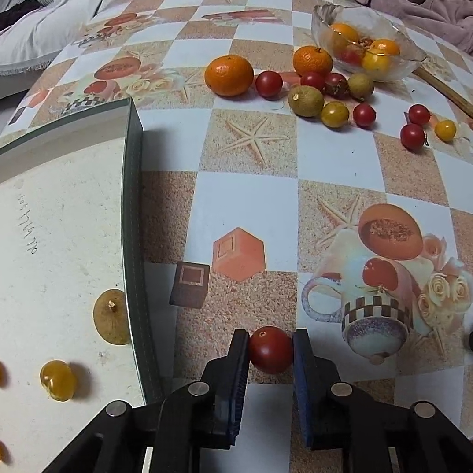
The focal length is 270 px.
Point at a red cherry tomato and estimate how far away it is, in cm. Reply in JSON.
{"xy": [269, 345], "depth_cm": 10.6}
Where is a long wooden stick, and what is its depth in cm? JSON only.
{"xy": [458, 100], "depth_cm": 23.4}
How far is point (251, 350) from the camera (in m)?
0.109
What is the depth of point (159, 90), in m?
0.184
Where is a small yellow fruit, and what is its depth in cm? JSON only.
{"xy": [445, 130], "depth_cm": 20.0}
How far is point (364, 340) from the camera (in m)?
0.151
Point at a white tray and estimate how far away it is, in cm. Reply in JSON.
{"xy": [39, 230], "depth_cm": 13.6}
